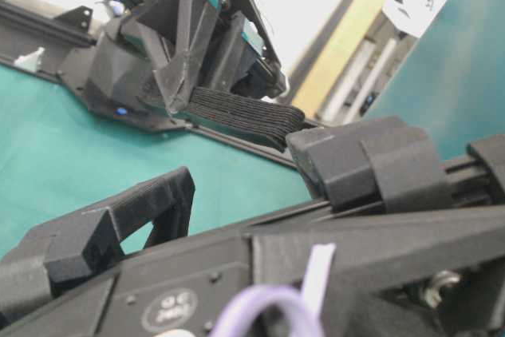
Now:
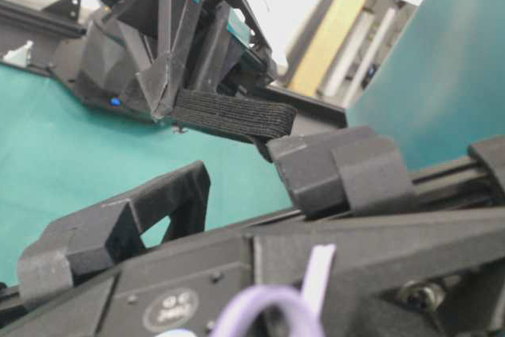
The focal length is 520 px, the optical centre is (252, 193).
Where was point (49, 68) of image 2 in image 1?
[58, 75]
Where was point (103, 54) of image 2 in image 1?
[112, 65]
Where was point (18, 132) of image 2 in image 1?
[25, 135]
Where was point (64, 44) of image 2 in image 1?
[73, 53]
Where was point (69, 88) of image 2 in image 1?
[77, 95]
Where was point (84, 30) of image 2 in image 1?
[94, 41]
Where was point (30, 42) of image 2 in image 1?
[41, 49]
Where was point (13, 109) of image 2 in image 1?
[21, 112]
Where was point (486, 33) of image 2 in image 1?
[484, 67]
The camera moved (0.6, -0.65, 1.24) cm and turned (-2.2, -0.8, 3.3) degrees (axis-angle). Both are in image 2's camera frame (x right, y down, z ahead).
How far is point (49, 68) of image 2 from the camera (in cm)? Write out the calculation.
Match in image 1: (58, 75)
Lens distortion: small
Without the rotation = (58, 75) rotated by (2.2, 0.8, -3.3) degrees = (57, 66)
Disparity in x = 57 - 49 = 8 px, too small to triangulate
Estimated depth ≈ 68.4 cm
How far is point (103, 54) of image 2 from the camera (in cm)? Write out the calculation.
Match in image 1: (112, 65)
Lens distortion: small
Without the rotation = (112, 65) rotated by (2.2, 0.8, -3.3) degrees = (111, 52)
Disparity in x = 111 - 103 = 8 px, too small to triangulate
Estimated depth ≈ 67.3 cm
